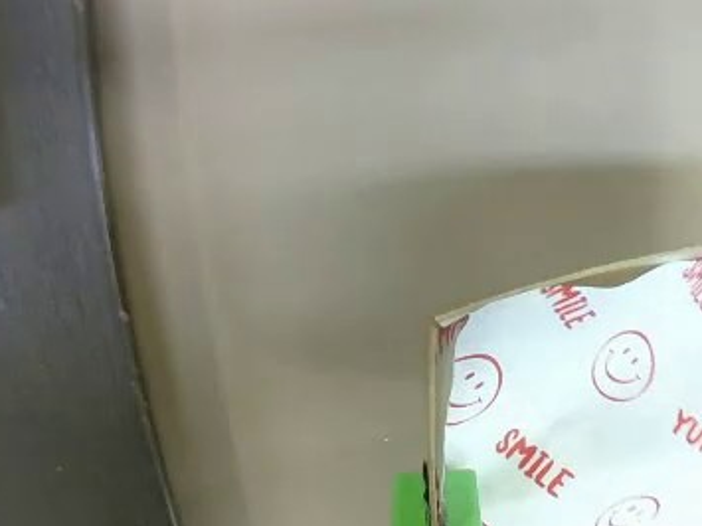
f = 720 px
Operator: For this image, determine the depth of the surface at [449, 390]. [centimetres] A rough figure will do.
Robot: 14
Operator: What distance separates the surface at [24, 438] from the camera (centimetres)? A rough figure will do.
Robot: 27
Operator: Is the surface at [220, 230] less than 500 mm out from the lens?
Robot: yes
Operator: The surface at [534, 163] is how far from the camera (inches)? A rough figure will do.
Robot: 9
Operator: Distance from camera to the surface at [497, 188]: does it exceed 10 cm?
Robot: yes
